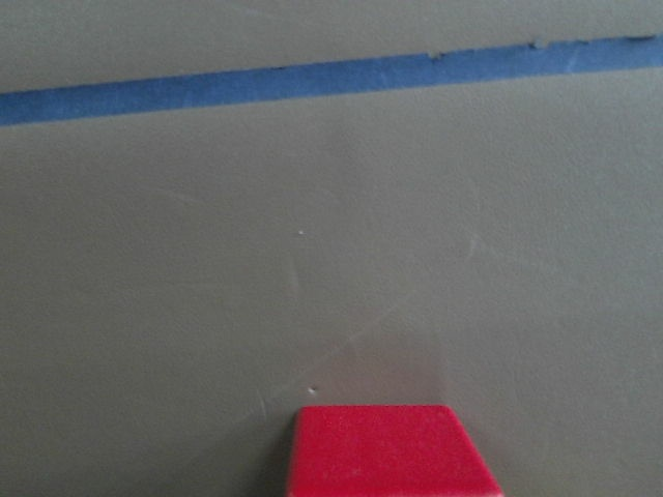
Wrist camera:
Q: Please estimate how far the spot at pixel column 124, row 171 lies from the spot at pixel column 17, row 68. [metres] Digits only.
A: 0.044
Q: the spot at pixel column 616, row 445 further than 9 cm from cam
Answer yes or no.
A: yes
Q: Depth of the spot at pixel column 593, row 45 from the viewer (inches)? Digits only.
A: 5.7
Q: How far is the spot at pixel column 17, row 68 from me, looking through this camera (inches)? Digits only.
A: 5.7
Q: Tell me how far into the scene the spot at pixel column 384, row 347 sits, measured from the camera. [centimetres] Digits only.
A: 15.4
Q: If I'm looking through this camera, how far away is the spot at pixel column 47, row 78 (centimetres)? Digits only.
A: 14.5
